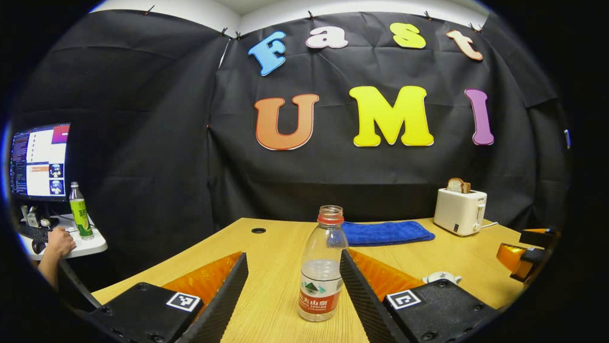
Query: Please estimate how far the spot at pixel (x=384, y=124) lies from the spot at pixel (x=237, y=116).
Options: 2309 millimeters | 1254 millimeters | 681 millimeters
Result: 681 millimeters
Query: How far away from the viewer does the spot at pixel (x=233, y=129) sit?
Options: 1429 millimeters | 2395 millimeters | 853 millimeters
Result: 853 millimeters
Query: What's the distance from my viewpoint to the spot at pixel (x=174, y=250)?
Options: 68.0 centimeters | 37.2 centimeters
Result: 68.0 centimeters
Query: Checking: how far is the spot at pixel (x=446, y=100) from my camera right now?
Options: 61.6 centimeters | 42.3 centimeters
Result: 61.6 centimeters
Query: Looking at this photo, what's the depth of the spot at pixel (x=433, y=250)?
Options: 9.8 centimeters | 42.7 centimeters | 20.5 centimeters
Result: 42.7 centimeters
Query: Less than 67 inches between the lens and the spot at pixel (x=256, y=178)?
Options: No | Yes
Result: Yes
